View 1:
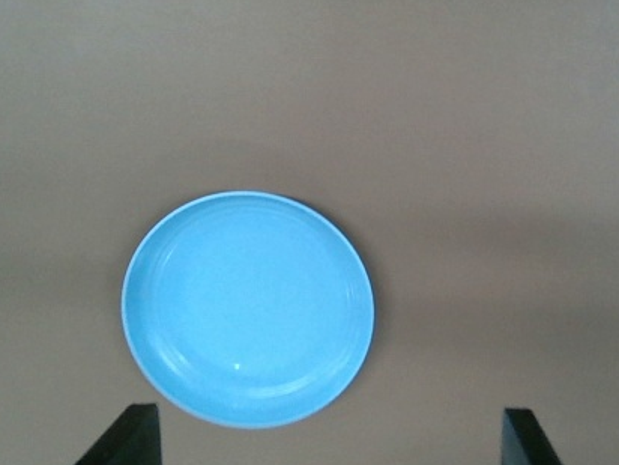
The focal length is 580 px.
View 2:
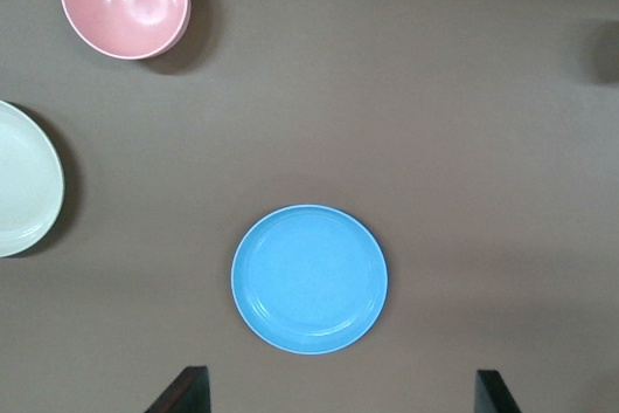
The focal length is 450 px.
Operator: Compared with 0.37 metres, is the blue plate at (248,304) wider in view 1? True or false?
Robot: False.
